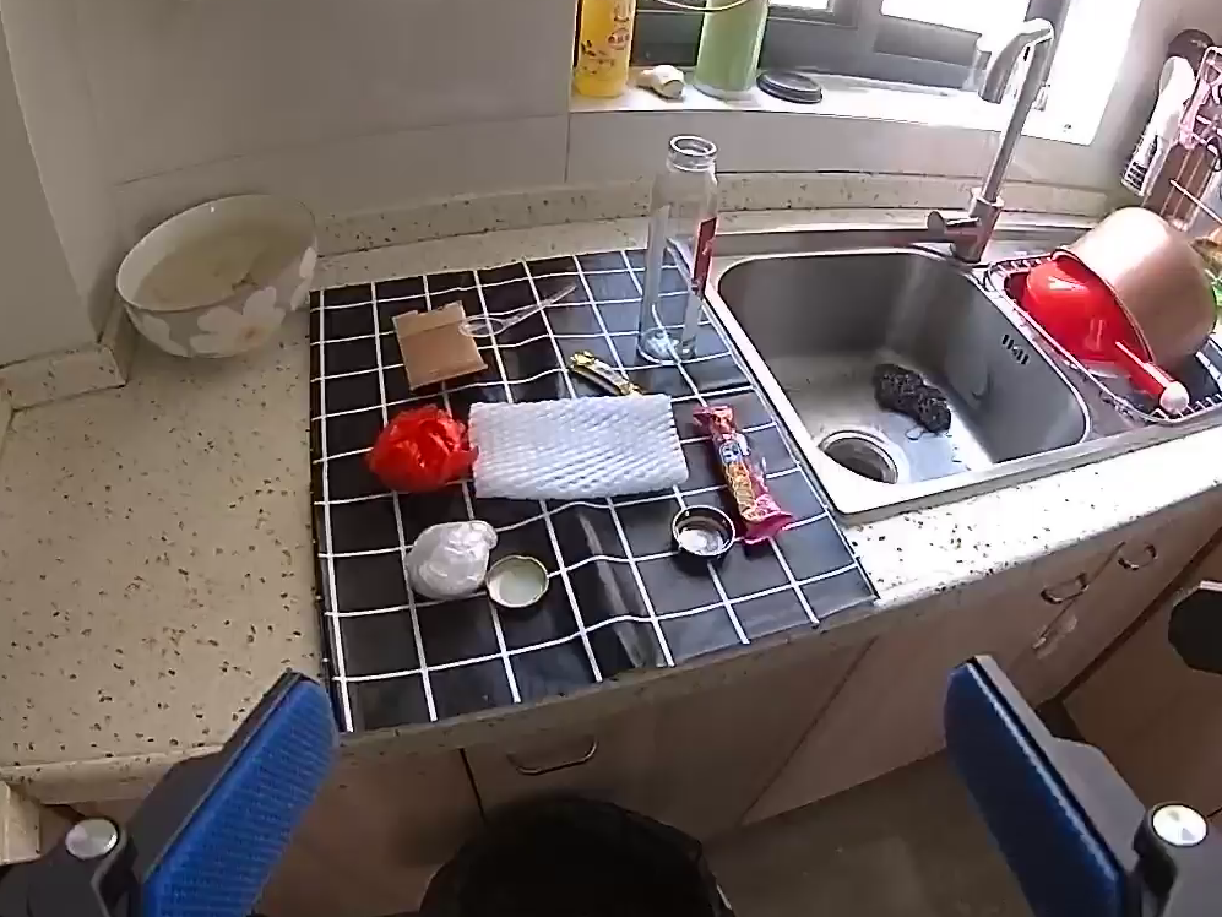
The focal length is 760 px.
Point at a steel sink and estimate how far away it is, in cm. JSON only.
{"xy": [818, 334], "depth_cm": 94.3}
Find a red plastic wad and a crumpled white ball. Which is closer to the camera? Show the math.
Red plastic wad: pixel (422, 446), depth ~ 50.4 cm
Crumpled white ball: pixel (449, 557), depth ~ 44.9 cm
Depths: 44.9 < 50.4
Answer: crumpled white ball
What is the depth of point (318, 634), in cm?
45.2
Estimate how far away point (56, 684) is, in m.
0.390
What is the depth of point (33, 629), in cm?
41.3
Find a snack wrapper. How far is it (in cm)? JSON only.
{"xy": [743, 471], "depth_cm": 55.5}
